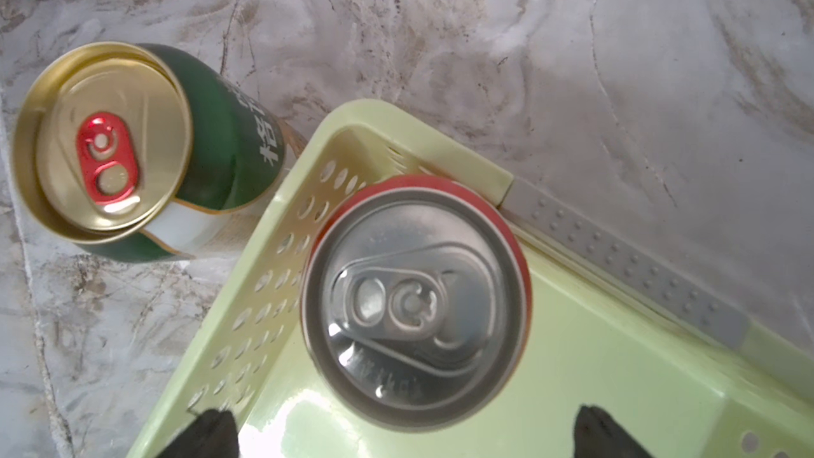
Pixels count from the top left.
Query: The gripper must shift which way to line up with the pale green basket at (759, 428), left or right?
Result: right
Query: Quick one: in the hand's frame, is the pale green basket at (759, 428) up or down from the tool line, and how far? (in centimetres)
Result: down: 7 cm
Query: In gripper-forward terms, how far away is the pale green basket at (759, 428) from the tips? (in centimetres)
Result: roughly 5 cm
